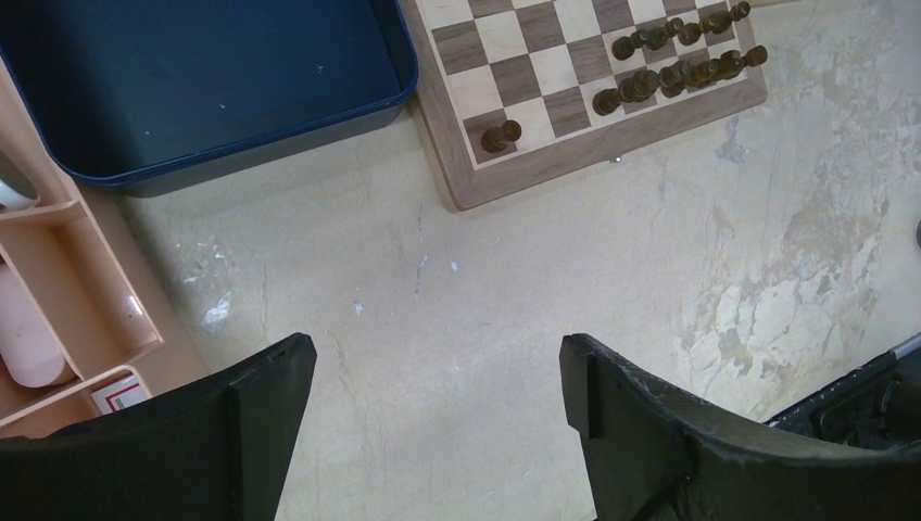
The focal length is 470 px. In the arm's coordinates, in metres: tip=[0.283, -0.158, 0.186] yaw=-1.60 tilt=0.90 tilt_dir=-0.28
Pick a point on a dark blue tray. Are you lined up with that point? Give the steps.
Dark blue tray: at (197, 87)
Where the gripper would land, going straight down: (375, 308)
Gap right in the picture: about -0.108 m
Gap up in the picture: about 0.133 m
Picture right, in the arm's axes = (cos(yaw), sin(yaw)) = (cos(-1.60), sin(-1.60)) = (-0.029, -1.000)
Picture up, in the arm's axes = (-sin(yaw), cos(yaw)) = (1.000, -0.029)
Move = gap right * picture right + gap up * picture up = -0.108 * (-0.029, -1.000) + 0.133 * (1.000, -0.029) = (0.136, 0.104) m
New position = tip + move = (0.283, -0.158) + (0.136, 0.104) = (0.419, -0.054) m
Distance to move = sqrt(0.136^2 + 0.104^2) = 0.171 m
Lined up (within 0.02 m)? 0.171 >= 0.02, so no
